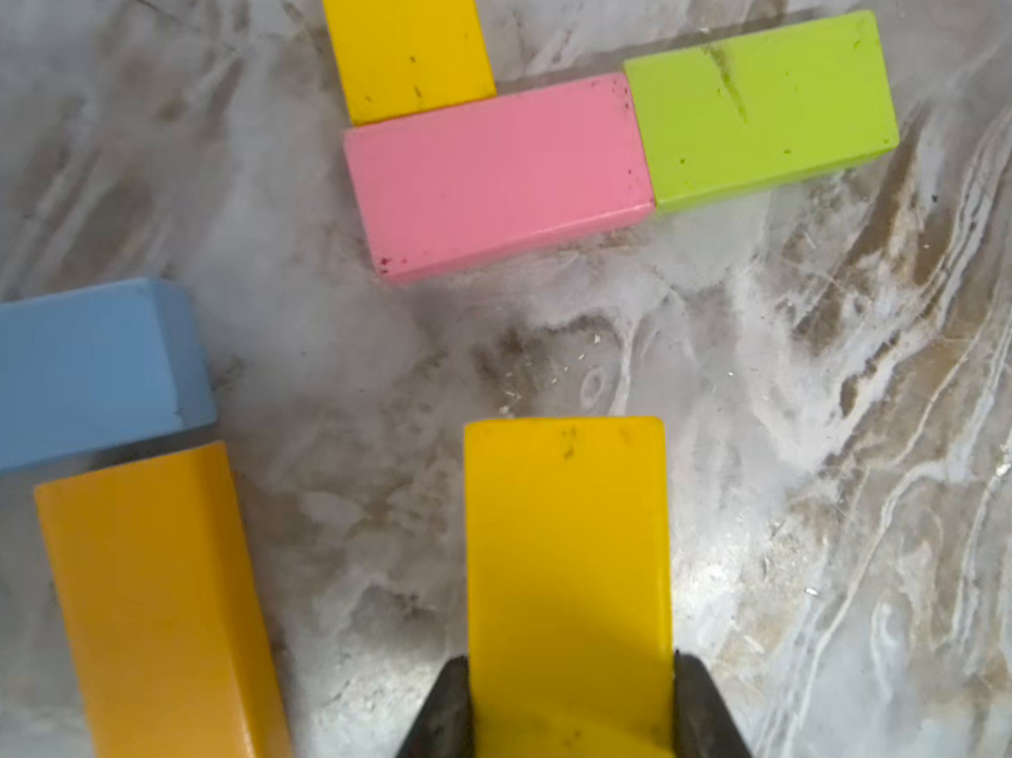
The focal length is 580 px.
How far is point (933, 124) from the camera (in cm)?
14.8
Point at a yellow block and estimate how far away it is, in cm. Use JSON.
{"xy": [565, 483], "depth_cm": 8.0}
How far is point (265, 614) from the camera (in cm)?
12.7
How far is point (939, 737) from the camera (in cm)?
15.3
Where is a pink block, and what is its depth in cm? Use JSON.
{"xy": [491, 179], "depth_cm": 11.8}
